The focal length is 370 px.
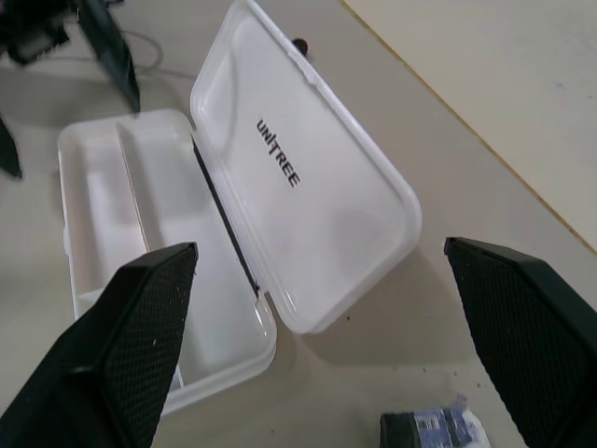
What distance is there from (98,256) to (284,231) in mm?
114

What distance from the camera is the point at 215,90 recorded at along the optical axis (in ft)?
0.82

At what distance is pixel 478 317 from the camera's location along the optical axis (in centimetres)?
8.5

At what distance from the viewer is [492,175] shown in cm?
28.8

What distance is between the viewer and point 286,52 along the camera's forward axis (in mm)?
187

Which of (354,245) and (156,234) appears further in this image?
(156,234)

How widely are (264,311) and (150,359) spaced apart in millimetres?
128

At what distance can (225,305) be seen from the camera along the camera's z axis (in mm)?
195

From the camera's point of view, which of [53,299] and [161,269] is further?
[53,299]

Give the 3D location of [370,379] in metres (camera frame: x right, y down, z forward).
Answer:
(0.038, 0.077, 0.180)

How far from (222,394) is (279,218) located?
88 mm

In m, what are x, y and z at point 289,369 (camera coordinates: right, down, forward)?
(-0.002, 0.071, 0.180)

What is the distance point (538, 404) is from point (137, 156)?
0.27 m

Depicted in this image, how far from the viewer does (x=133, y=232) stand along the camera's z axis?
224 millimetres

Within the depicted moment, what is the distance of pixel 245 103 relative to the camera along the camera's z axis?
0.22 metres

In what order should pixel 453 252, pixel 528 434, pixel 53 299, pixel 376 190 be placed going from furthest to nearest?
pixel 53 299
pixel 376 190
pixel 453 252
pixel 528 434

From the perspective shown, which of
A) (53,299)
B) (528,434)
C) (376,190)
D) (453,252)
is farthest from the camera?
(53,299)

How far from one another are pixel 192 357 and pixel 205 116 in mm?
163

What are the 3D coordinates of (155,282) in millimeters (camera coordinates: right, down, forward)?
(-27, 12, 72)

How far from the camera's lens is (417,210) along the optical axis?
13.4 cm

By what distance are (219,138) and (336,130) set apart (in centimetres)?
10.8

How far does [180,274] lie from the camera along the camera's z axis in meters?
0.09
